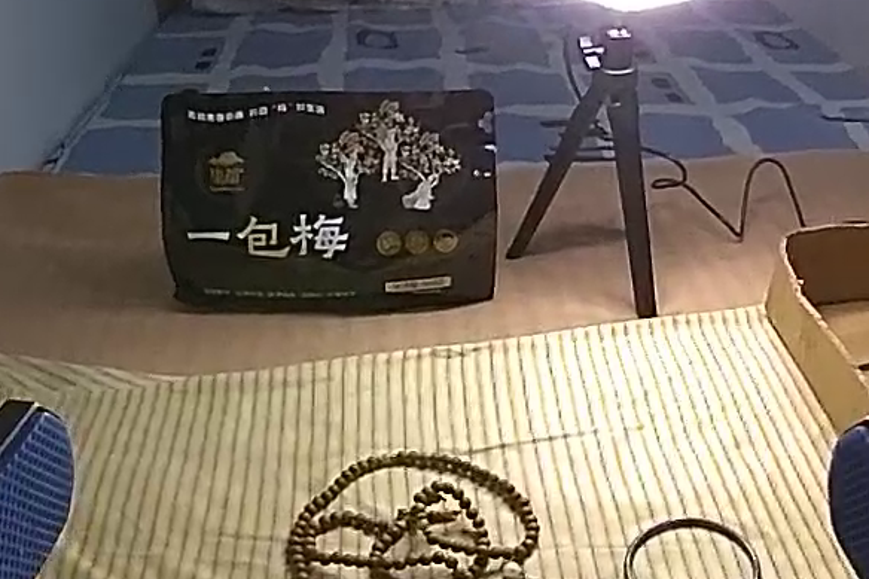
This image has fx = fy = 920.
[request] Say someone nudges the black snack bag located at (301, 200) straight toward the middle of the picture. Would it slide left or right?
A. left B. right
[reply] B
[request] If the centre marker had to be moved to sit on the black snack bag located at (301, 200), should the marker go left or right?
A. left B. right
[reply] A
